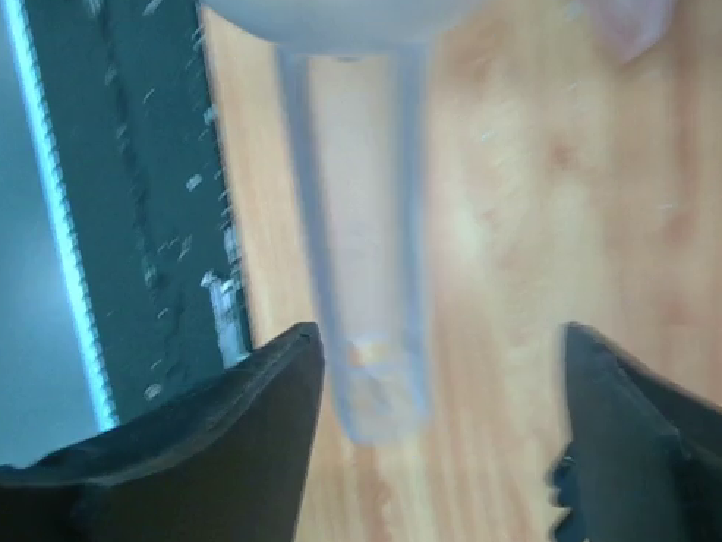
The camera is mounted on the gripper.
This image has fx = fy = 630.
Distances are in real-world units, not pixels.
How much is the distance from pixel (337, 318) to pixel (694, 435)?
About 12.1 inches.
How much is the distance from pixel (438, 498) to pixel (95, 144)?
About 12.5 inches.
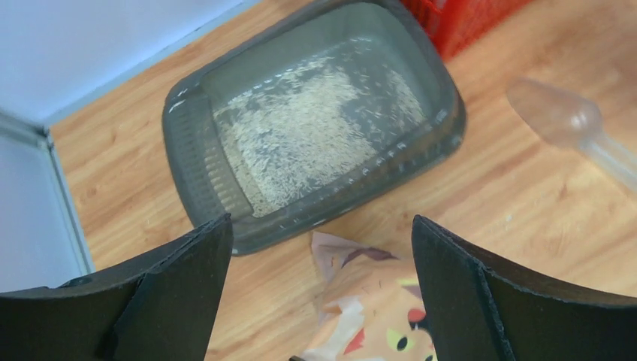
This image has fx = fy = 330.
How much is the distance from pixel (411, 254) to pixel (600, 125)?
About 11.1 inches.
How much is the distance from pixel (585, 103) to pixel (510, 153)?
About 4.1 inches.
